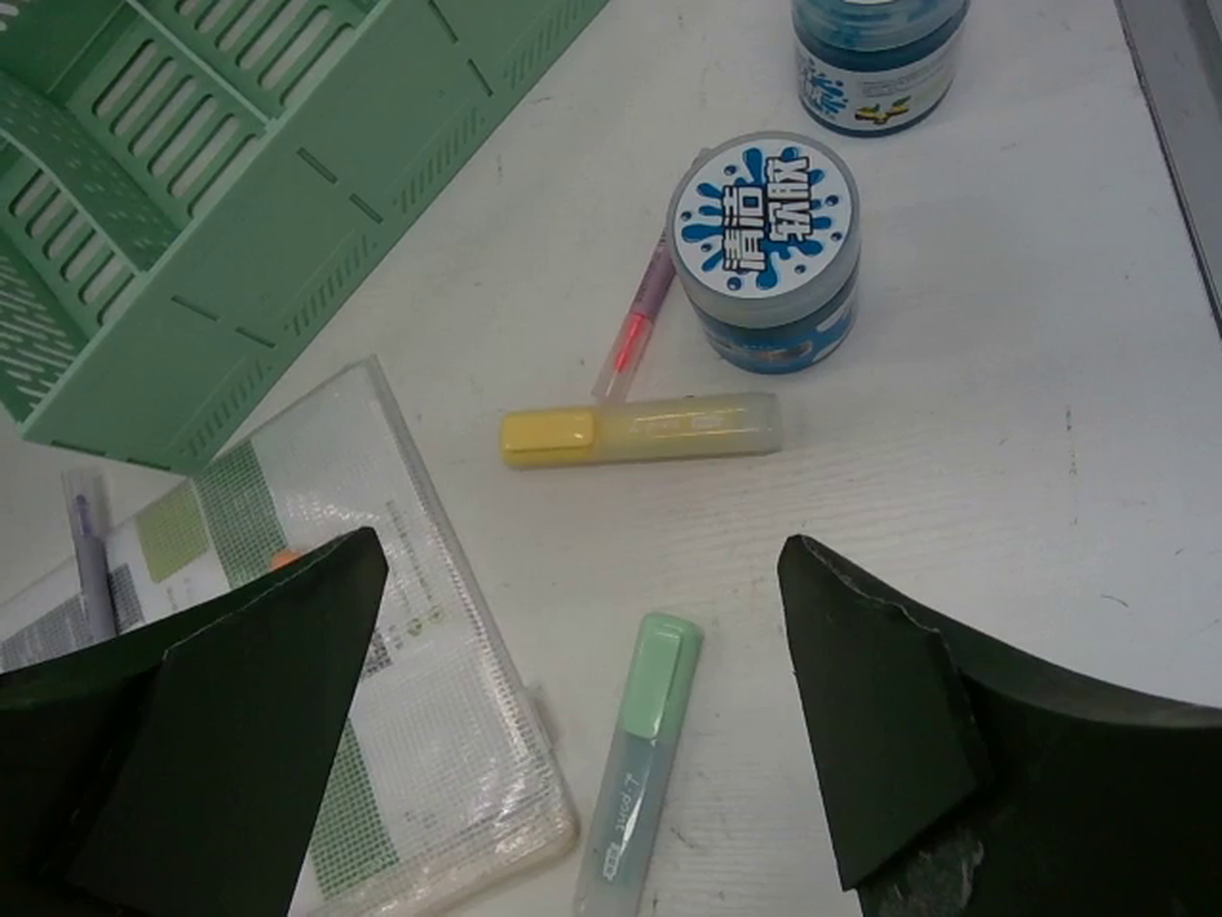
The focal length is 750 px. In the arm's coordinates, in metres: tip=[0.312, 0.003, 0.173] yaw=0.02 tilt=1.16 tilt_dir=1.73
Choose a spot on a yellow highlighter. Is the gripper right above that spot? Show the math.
Yellow highlighter: at (640, 430)
Where the gripper would land: (710, 607)
Error right in the picture ≈ -0.025 m
Error up in the picture ≈ 0.070 m
Picture right, in the arm's axes = (cos(yaw), sin(yaw)) = (cos(0.02), sin(0.02)) = (1.000, 0.020)
Picture up, in the arm's axes = (-sin(yaw), cos(yaw)) = (-0.020, 1.000)
Move = error right × picture right + error up × picture up = -0.025 × (1.000, 0.020) + 0.070 × (-0.020, 1.000) = (-0.026, 0.070) m
Target = tip + move = (0.312, 0.003) + (-0.026, 0.070) = (0.286, 0.073) m
Length of the move = √((-0.026)² + 0.070²) = 0.075 m
Lined up (within 0.02 m)? 0.075 ≥ 0.02, so no
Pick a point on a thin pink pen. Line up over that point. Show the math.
Thin pink pen: at (640, 323)
Where the gripper would land: (710, 607)
Error right in the picture ≈ -0.026 m
Error up in the picture ≈ 0.118 m
Picture right, in the arm's axes = (cos(yaw), sin(yaw)) = (cos(0.02), sin(0.02)) = (1.000, 0.020)
Picture up, in the arm's axes = (-sin(yaw), cos(yaw)) = (-0.020, 1.000)
Move = error right × picture right + error up × picture up = -0.026 × (1.000, 0.020) + 0.118 × (-0.020, 1.000) = (-0.028, 0.117) m
Target = tip + move = (0.312, 0.003) + (-0.028, 0.117) = (0.284, 0.120) m
Length of the move = √((-0.028)² + 0.117²) = 0.120 m
Lined up to begin with (within 0.02 m)? 0.120 ≥ 0.02, so no
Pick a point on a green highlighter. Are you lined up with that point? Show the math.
Green highlighter: at (640, 784)
Where the gripper would land: (710, 607)
Error right in the picture ≈ -0.027 m
Error up in the picture ≈ -0.065 m
Picture right, in the arm's axes = (cos(yaw), sin(yaw)) = (cos(0.02), sin(0.02)) = (1.000, 0.020)
Picture up, in the arm's axes = (-sin(yaw), cos(yaw)) = (-0.020, 1.000)
Move = error right × picture right + error up × picture up = -0.027 × (1.000, 0.020) + (-0.065) × (-0.020, 1.000) = (-0.026, -0.066) m
Target = tip + move = (0.312, 0.003) + (-0.026, -0.066) = (0.286, -0.063) m
Length of the move = √((-0.026)² + (-0.066)²) = 0.071 m
Lined up (within 0.02 m)? 0.071 ≥ 0.02, so no
